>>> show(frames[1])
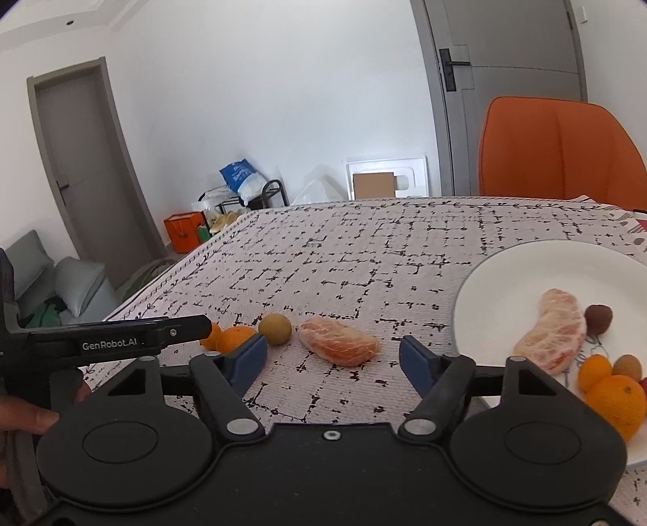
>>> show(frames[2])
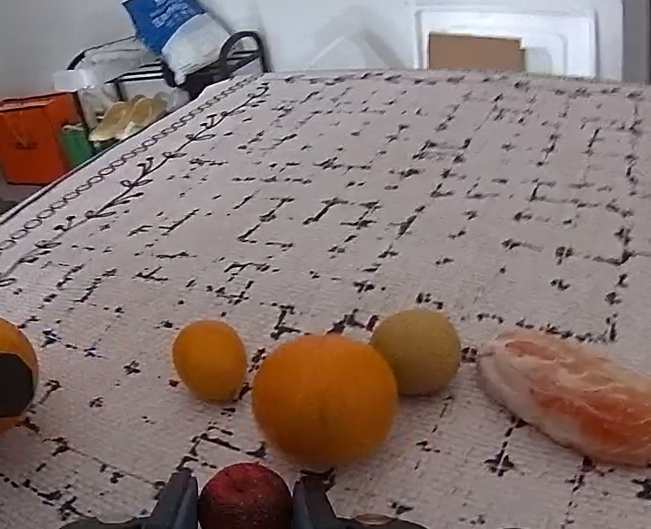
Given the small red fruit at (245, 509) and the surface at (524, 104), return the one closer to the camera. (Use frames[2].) The small red fruit at (245, 509).
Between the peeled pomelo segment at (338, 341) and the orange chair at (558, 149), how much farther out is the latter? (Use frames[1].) Approx. 30.1 cm.
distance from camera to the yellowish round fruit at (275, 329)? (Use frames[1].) Approx. 23.3 cm.
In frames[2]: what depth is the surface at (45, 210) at Approx. 35.2 cm.
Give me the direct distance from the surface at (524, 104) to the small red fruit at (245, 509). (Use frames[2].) Approx. 33.2 cm.
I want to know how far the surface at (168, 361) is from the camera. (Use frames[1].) Approx. 24.8 cm.
